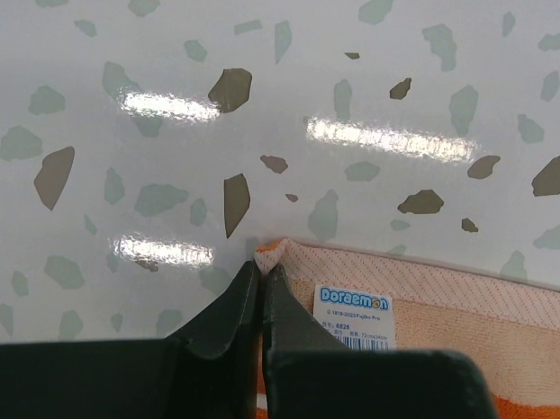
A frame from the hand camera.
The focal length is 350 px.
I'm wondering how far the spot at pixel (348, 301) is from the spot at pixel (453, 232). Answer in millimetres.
54 millimeters

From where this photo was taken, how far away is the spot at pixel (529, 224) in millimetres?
151 millimeters

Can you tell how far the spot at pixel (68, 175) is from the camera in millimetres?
142 millimeters

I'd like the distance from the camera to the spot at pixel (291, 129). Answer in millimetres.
141 millimeters

